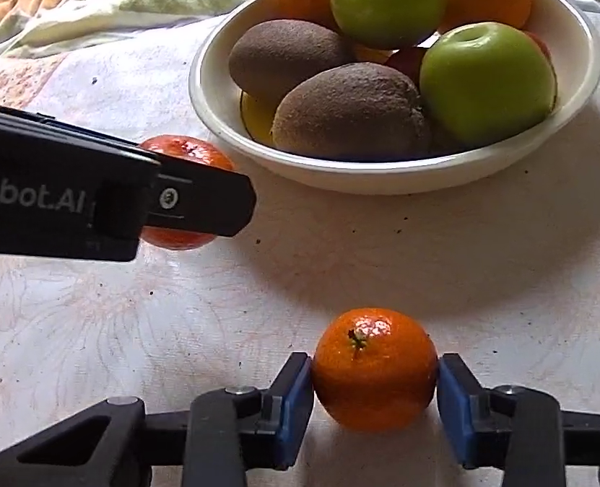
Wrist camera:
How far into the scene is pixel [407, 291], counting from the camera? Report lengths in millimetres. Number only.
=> 193
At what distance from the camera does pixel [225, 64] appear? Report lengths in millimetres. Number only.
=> 274
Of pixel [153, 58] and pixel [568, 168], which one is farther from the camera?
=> pixel [153, 58]
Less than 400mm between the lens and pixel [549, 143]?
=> Yes
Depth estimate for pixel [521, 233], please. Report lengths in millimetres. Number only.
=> 198
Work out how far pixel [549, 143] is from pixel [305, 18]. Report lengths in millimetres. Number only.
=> 145
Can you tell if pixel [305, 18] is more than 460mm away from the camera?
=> No
